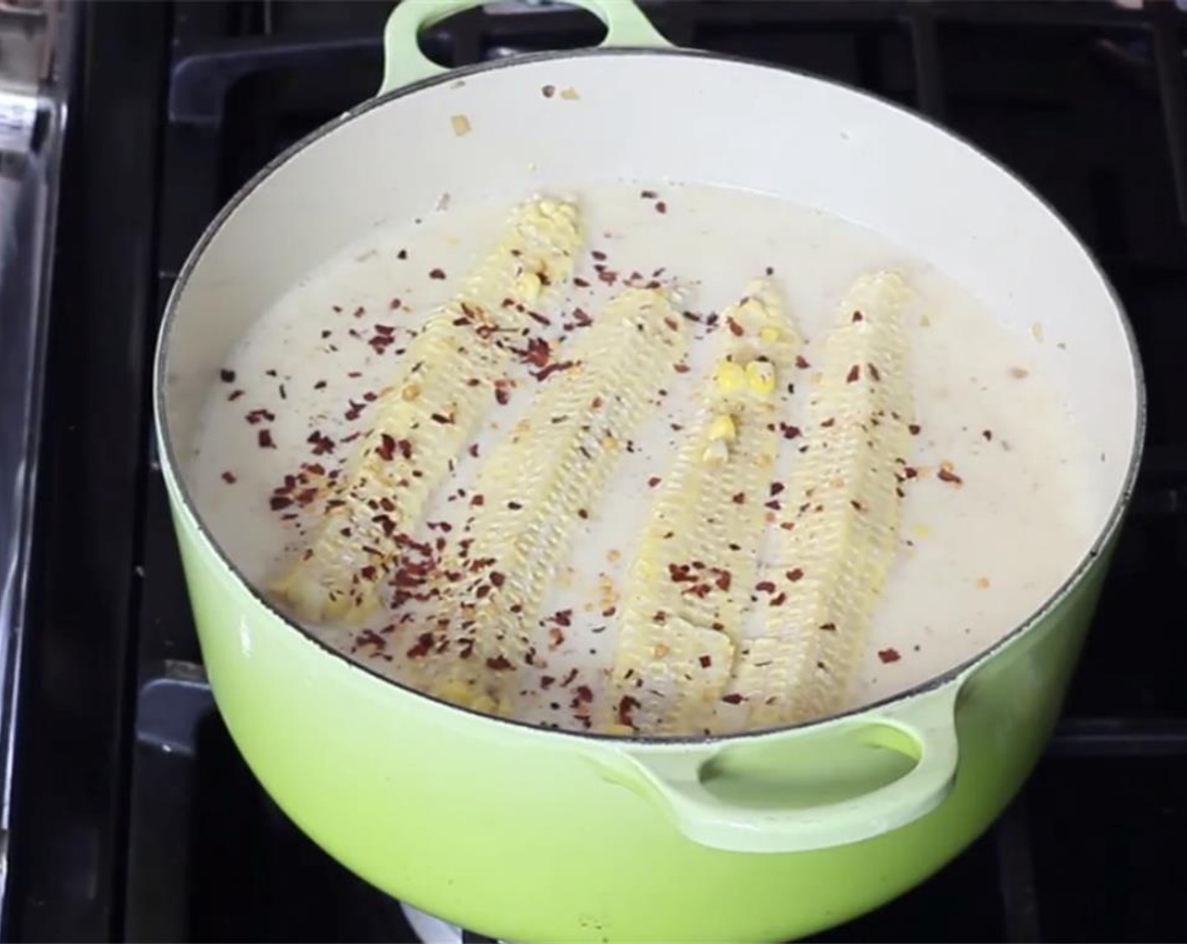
From the viewpoint of this shot, is the pot rim under 38 cm away? Write 1 for yes and 0 for no.
=> 0
What's the camera's distance to the pot's right handle at (823, 817)?
=> 68.0 cm.
How far into the scene is the spot at pixel (706, 597), counting from the camera?
=> 80.5 cm.
The corn cob at (835, 516) is how far from the camera?
=> 82.2 cm.
Can you tell how far the spot at pixel (746, 155) is from the camera?
=> 91.7 cm.
Say whether the spot at pixel (8, 525) is located less than 200 cm from the camera that shot this. Write 1 for yes and 0 for no.
=> 1
If I'm looking through this camera, how far away is the spot at pixel (737, 539)?
=> 82.3 cm.
